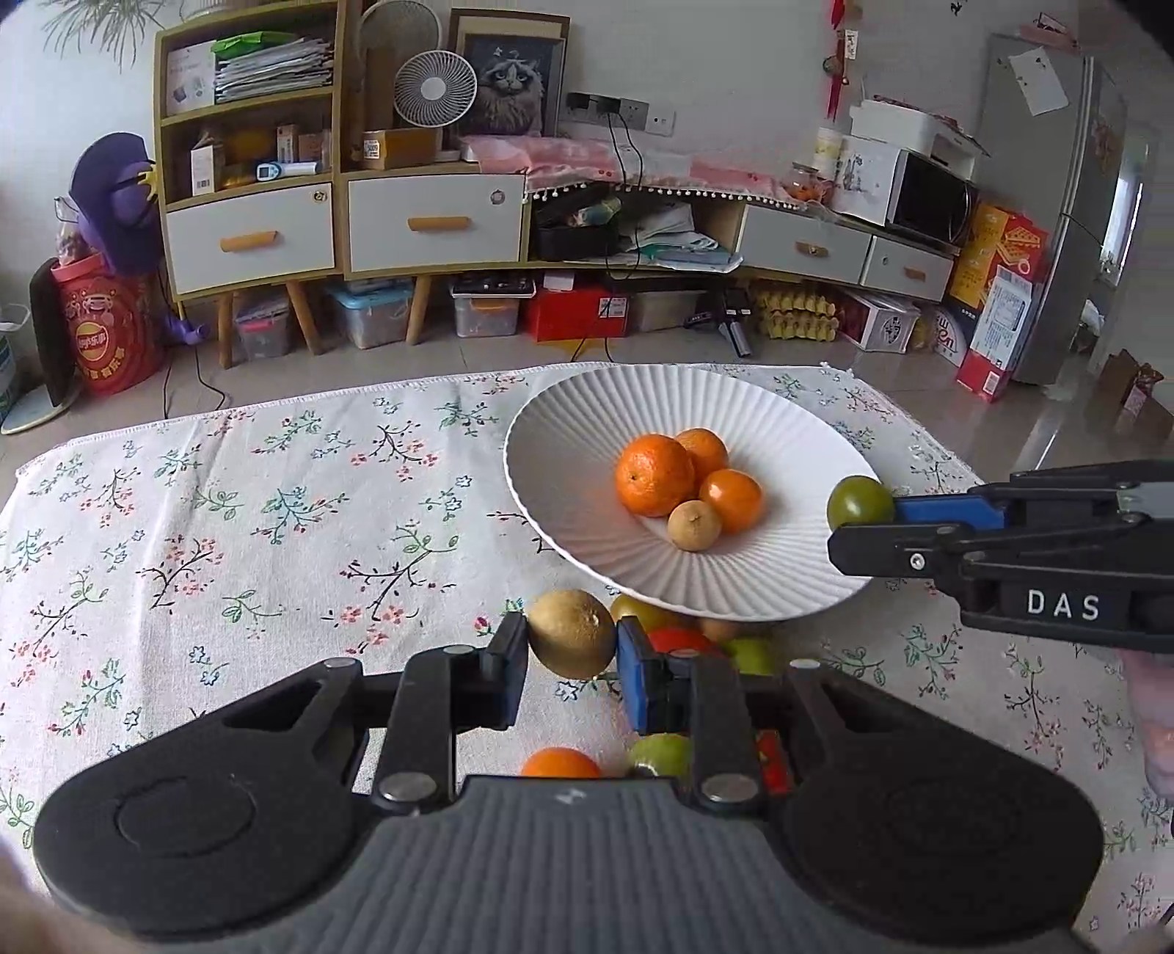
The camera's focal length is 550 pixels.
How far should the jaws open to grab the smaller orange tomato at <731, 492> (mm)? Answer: 35 mm wide.
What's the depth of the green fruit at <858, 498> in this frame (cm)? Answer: 17.7 cm from the camera.
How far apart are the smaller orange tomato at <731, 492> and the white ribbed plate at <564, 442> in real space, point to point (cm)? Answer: Around 9.5 cm, point to point.
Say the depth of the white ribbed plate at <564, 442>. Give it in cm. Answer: Somewhere near 30.3 cm.
